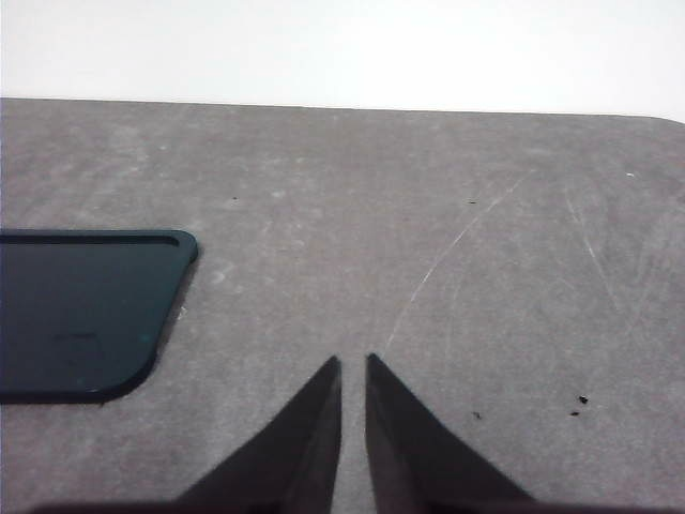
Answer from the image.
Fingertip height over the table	116 mm
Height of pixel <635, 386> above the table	0 mm
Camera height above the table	209 mm
